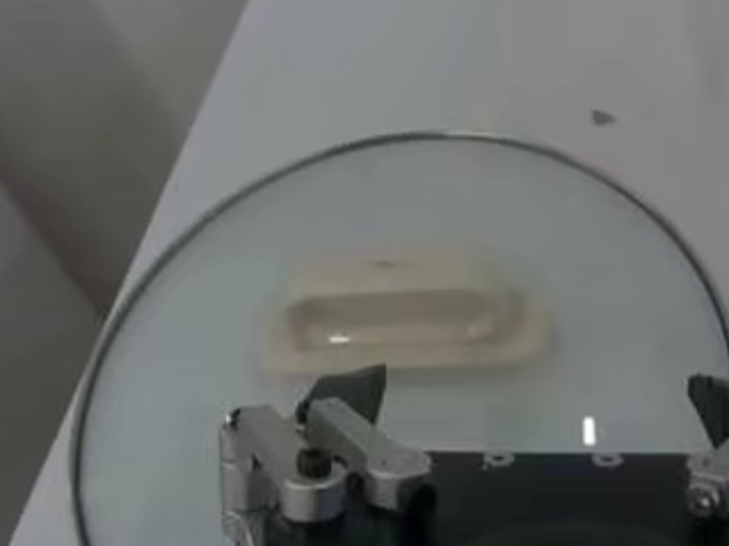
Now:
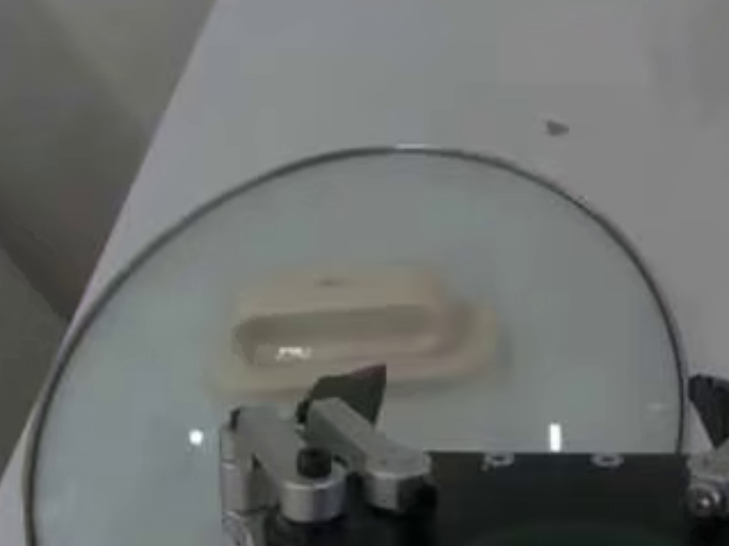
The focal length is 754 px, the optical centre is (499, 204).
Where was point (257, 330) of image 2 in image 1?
[308, 311]
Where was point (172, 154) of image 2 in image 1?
[215, 137]
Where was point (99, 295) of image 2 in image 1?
[143, 276]
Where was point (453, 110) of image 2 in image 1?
[497, 99]
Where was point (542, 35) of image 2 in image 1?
[586, 25]
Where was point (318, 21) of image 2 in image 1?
[360, 9]
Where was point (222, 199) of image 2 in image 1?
[266, 183]
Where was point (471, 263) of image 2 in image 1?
[519, 252]
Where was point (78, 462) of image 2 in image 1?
[125, 441]
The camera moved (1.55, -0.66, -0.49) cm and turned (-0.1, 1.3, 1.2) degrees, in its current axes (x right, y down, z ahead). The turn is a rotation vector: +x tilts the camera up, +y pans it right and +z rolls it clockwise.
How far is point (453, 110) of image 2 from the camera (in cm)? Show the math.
Match in image 1: (497, 99)
Lens distortion: small
Without the rotation = (497, 99) rotated by (0.1, -1.3, -1.2) degrees = (478, 98)
Parallax in x = 478 - 453 = 25 px
Pixels from centre = 478 - 499 = -21 px
Depth = (focal length · move right - pixels from centre · move ahead) / parallax = (754 · 1.55 - (-21) · (-0.49)) / 25 = (1168.7 - 10.29) / 25 = 1158.41 / 25 = 46.3 cm
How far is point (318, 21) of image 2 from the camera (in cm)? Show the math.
Match in image 1: (360, 9)
Lens distortion: small
Without the rotation = (360, 9) rotated by (0.1, -1.3, -1.2) degrees = (338, 10)
Parallax in x = 338 - 318 = 20 px
Pixels from centre = 338 - 499 = -161 px
Depth = (focal length · move right - pixels from centre · move ahead) / parallax = (754 · 1.55 - (-161) · (-0.49)) / 20 = (1168.7 - 78.89) / 20 = 1089.81 / 20 = 54.5 cm
